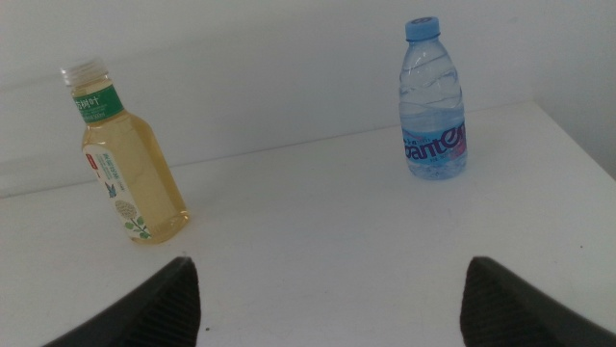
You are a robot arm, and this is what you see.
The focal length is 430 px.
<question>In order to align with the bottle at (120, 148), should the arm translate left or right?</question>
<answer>left</answer>
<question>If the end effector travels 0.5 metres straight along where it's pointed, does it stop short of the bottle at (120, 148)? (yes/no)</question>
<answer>no</answer>
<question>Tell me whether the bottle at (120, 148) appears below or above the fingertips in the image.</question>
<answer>above</answer>
